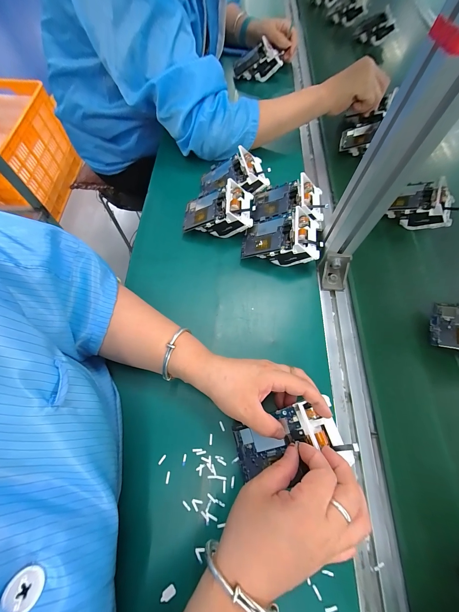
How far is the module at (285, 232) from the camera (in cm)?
37.7
